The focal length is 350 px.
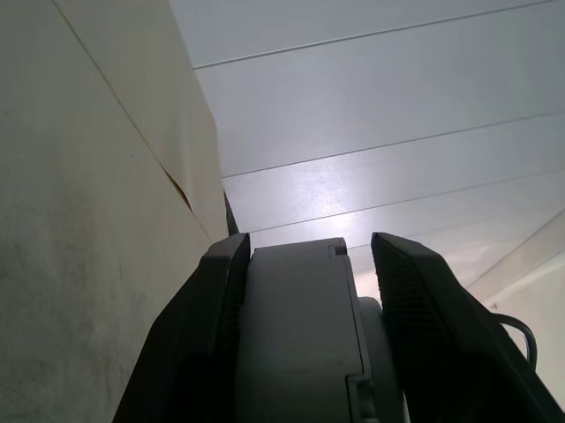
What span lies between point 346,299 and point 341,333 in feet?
0.03

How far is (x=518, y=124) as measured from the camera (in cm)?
92.0

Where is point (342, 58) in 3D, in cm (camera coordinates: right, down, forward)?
(13.6, -35.1, 78.7)

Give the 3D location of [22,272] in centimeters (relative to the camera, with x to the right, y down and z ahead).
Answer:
(-11.1, 2.6, 14.7)

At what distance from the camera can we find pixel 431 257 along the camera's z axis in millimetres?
78

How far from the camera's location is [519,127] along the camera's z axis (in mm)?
927

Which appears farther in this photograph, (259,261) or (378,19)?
(378,19)

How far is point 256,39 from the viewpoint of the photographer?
0.74 m

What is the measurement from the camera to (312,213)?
111.8 cm

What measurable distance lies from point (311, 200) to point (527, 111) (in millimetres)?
624

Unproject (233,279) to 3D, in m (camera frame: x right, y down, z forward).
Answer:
(-0.011, 0.016, 0.081)

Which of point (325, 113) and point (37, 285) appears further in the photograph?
point (325, 113)

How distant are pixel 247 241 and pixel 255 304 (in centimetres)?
2.5

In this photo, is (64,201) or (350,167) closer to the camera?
(64,201)

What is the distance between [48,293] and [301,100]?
0.77 metres

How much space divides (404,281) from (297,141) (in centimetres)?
87.2

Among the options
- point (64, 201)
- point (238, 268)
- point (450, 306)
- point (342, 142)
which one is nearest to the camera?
point (450, 306)

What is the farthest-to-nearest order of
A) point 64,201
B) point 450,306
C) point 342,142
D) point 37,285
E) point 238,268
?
point 342,142, point 64,201, point 37,285, point 238,268, point 450,306

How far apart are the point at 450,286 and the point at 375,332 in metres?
0.03

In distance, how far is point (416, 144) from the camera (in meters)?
0.94

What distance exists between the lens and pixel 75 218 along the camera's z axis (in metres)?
0.20

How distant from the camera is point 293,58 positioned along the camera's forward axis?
77.7 centimetres

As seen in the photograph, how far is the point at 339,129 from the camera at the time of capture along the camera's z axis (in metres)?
0.90
